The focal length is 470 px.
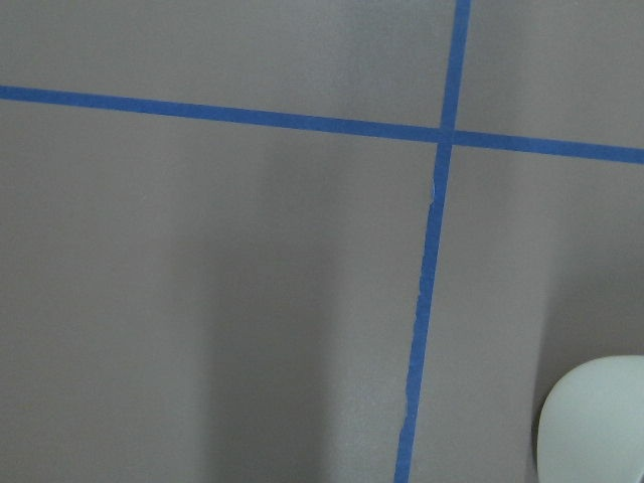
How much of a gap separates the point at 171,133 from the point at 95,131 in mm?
58

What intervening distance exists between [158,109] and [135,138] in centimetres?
2.7

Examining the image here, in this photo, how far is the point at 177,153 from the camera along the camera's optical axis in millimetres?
337

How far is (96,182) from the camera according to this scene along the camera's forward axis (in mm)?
342

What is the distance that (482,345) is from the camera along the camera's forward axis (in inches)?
12.67

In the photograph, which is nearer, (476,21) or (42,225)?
(476,21)

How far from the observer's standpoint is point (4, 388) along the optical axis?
0.352 meters

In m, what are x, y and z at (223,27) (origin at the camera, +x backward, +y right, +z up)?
(-0.332, -0.071, 0.152)

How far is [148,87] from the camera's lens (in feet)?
1.109

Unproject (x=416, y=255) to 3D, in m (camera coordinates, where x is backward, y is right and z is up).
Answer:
(-0.324, 0.065, -0.011)

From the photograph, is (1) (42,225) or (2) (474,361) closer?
(2) (474,361)

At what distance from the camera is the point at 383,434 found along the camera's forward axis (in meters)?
0.329

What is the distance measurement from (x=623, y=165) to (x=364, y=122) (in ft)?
0.577

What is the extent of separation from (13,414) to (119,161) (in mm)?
209

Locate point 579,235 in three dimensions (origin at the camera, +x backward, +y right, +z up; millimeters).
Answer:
(-315, 173, 3)

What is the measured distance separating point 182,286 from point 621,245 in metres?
0.306

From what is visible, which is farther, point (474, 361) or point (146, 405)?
point (146, 405)

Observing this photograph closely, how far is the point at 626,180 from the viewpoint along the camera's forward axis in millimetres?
311

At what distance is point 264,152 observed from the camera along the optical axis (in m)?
0.332

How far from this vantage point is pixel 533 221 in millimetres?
317

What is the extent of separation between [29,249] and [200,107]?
16.7cm
